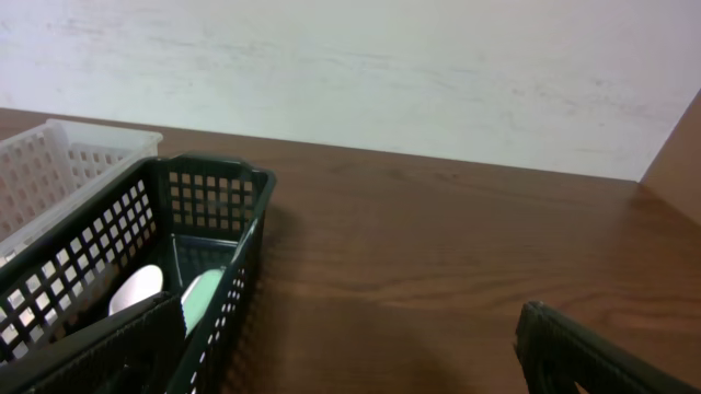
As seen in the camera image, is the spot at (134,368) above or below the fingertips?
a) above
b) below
b
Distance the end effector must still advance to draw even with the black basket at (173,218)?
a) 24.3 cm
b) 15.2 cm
a
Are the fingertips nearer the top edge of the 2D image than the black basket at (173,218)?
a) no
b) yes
a
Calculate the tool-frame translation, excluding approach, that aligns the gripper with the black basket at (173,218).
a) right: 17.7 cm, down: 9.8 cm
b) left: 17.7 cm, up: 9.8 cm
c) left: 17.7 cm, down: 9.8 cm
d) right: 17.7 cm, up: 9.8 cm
c
